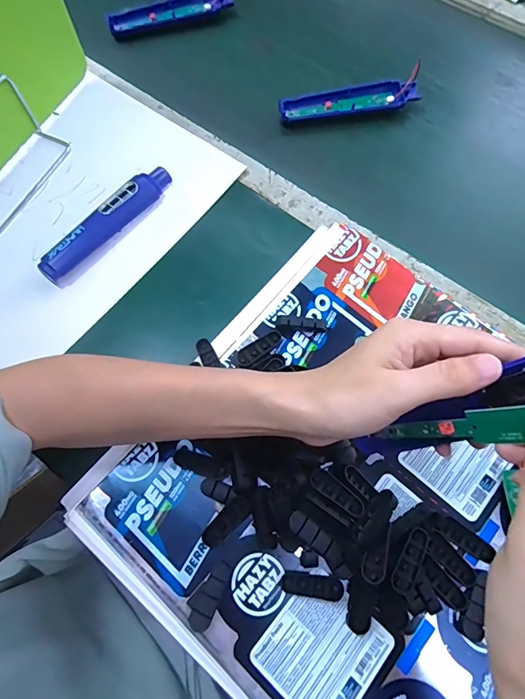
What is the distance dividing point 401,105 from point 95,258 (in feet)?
1.352

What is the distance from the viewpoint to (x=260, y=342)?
15.51 inches

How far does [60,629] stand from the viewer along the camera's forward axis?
0.353 m

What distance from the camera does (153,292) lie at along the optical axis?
429 millimetres

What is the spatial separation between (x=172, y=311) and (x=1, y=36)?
0.994 ft

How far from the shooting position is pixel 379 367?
0.239 metres

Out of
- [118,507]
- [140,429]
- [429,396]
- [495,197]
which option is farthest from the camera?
[495,197]

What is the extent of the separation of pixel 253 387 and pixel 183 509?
14.8 centimetres

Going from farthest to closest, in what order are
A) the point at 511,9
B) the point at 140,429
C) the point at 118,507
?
the point at 511,9 → the point at 118,507 → the point at 140,429

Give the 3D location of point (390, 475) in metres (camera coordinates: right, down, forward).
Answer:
(0.111, 0.109, 0.357)

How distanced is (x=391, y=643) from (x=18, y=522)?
2.288ft

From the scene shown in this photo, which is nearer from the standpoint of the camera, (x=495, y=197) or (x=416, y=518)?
(x=416, y=518)

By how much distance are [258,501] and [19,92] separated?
0.495m

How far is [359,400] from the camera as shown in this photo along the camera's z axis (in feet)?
0.767

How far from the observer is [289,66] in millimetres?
536

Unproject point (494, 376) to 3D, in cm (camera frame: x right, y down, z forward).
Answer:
(12.9, 1.5, 22.9)

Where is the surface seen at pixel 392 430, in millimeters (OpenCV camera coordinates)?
(89, 55, 282)

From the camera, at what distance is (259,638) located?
31.2cm

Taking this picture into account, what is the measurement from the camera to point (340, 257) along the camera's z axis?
42.2 cm

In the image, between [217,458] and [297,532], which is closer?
[297,532]

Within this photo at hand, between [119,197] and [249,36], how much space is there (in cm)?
31.5

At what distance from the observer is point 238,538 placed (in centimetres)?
33.9

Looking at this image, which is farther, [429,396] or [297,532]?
[297,532]
